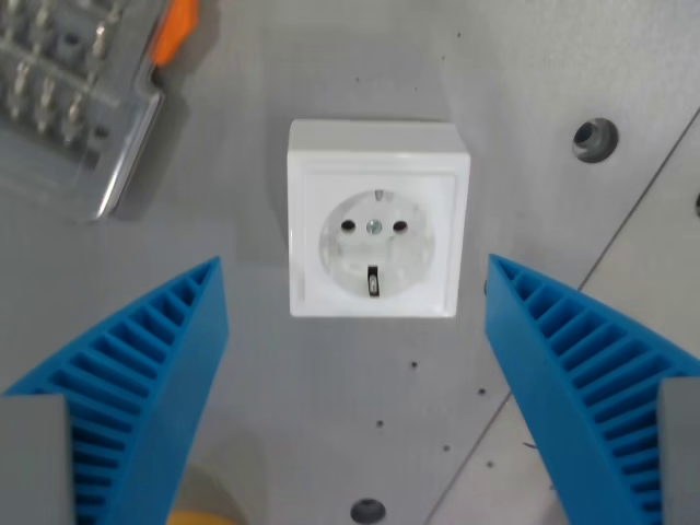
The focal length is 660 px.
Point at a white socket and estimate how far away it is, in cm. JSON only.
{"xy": [377, 188], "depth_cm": 22.1}
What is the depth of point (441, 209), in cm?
22.5
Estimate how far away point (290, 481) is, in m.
0.333
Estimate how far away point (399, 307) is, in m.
0.238
